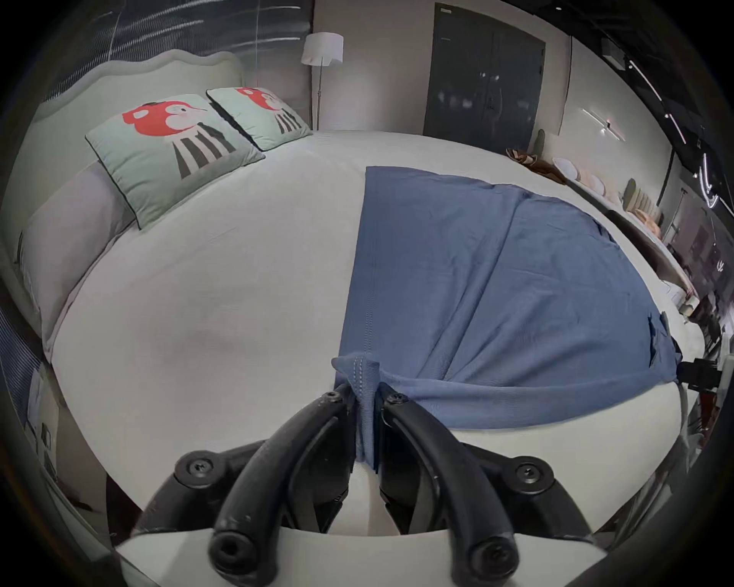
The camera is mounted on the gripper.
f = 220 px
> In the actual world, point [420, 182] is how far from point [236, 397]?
38.3 centimeters
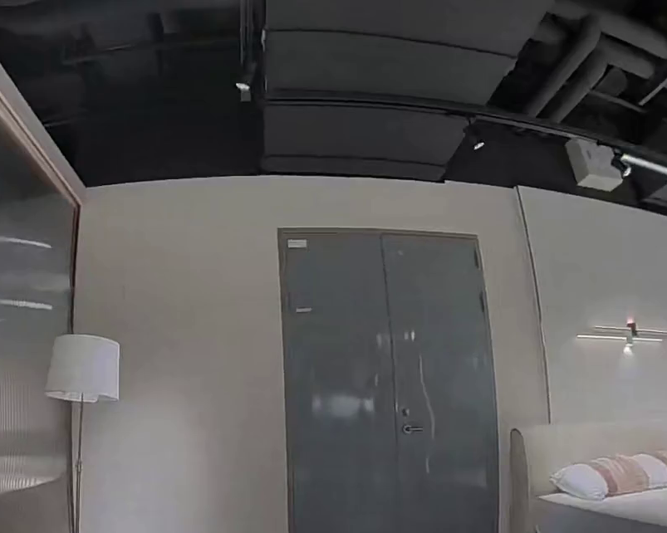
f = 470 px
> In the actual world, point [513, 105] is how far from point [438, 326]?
214.7 centimeters
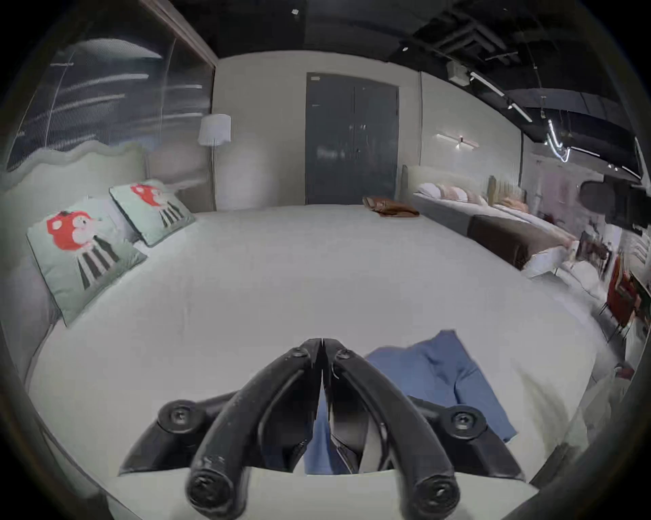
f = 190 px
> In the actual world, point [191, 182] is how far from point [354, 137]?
228.6 centimeters
